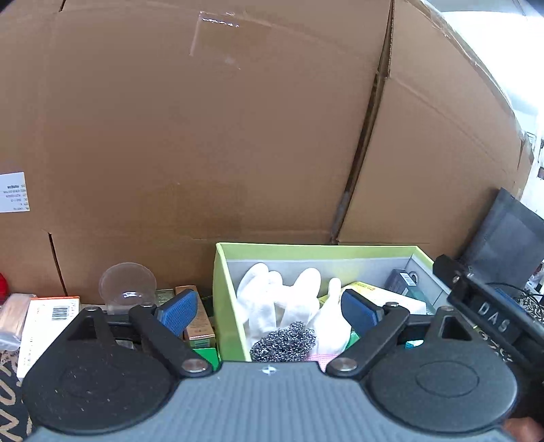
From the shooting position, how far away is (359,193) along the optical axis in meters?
0.313

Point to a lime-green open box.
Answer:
(223, 289)

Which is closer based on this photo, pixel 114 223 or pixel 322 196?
pixel 114 223

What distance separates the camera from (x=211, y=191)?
242mm

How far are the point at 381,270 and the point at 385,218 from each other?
79mm

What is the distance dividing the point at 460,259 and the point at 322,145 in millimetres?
562

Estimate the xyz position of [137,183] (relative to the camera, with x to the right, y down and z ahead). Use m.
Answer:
(-0.123, -0.045, 0.207)

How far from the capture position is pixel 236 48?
18.0cm

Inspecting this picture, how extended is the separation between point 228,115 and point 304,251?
0.161 metres

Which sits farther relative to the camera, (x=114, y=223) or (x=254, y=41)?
(x=114, y=223)

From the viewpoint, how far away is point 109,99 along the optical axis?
16.0 centimetres

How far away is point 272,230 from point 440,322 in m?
0.229

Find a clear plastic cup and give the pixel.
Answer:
(127, 285)

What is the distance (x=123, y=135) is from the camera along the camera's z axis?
0.594ft

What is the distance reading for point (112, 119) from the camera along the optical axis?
0.170 m

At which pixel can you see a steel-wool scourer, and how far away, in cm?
(284, 342), 19.9 cm

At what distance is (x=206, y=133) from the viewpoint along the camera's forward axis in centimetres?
21.1

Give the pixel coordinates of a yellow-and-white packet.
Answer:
(380, 295)

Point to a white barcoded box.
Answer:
[47,326]

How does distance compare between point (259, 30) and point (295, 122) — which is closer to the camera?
point (259, 30)

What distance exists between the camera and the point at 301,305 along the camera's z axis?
0.231 metres

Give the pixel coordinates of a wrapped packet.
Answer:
[13,320]

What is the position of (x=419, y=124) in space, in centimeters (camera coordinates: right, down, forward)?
(21.2, -15.4, 29.3)
